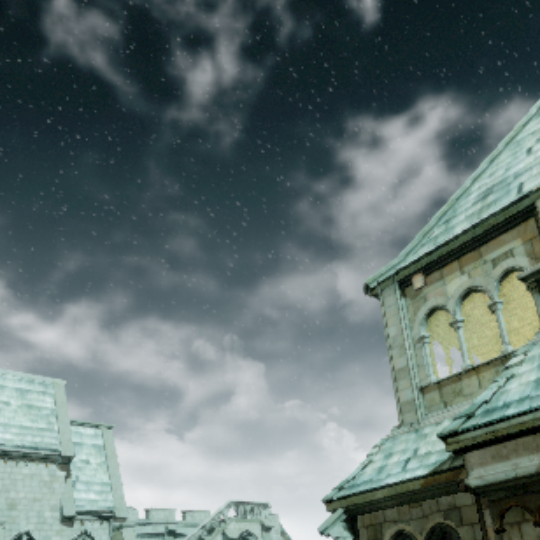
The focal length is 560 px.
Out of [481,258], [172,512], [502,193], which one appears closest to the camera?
[481,258]

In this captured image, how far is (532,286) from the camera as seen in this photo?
9109 mm

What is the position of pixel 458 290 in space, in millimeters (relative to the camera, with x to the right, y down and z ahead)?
(4424, 562, 13081)

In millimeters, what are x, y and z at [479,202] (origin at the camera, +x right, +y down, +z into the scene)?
(5437, -1606, 14848)

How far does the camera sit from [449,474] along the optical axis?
33.1 ft

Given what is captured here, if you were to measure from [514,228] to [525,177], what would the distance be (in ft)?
6.51

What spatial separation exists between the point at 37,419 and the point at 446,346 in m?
26.1

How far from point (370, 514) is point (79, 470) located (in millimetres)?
25881

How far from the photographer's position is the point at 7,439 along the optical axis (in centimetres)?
2994

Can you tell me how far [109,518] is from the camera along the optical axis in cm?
3112

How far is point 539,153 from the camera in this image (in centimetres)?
1455

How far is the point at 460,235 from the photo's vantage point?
13.4m

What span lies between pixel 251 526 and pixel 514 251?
105ft

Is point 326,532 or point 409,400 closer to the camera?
point 326,532

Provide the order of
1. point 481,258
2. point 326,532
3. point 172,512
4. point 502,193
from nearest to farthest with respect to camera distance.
point 326,532, point 481,258, point 502,193, point 172,512

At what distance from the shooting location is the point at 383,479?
11387 mm

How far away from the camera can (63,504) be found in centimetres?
2984

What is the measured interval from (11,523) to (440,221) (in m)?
26.5

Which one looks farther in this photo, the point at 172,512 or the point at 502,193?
the point at 172,512

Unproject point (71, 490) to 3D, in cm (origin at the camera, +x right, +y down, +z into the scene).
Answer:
(-1140, 1272, 3084)

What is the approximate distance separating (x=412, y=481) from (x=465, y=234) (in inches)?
233

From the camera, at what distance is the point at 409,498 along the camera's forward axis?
1079 centimetres
